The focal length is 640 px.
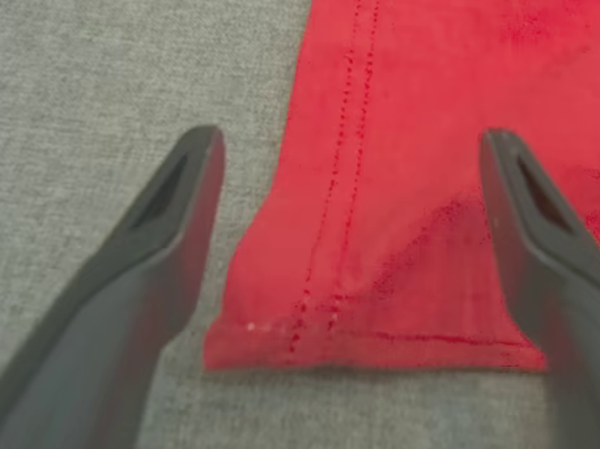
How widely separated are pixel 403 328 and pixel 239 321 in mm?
30

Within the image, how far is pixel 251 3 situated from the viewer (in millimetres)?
166

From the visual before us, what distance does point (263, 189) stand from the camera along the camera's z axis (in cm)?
13.9

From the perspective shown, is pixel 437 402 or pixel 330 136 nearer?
pixel 437 402

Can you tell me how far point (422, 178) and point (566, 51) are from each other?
0.184ft

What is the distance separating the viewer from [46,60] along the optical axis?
0.156 meters

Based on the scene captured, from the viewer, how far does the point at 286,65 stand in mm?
155

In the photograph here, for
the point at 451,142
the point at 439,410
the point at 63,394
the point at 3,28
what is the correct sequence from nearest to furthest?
the point at 63,394, the point at 439,410, the point at 451,142, the point at 3,28

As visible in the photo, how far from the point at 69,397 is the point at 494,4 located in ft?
0.459

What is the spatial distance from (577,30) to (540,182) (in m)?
0.088

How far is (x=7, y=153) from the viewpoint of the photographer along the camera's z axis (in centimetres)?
14.3

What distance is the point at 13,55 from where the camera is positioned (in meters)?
0.157

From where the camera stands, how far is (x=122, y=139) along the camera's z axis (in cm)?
14.4

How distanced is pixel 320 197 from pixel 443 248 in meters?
0.027

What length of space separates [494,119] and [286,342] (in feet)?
0.225

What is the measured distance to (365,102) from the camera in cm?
14.6

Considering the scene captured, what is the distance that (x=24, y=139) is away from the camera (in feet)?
0.474

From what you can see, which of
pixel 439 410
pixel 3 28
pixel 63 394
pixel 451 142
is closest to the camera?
pixel 63 394

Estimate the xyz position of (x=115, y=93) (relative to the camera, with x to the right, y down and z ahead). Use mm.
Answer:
(-43, -31, 151)

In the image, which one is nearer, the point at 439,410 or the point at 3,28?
the point at 439,410

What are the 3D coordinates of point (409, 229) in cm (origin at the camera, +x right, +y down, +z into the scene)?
(2.2, 0.1, 12.8)

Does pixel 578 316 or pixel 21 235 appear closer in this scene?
pixel 578 316

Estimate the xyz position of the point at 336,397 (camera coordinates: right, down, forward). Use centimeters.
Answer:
(0.7, 3.0, 12.0)
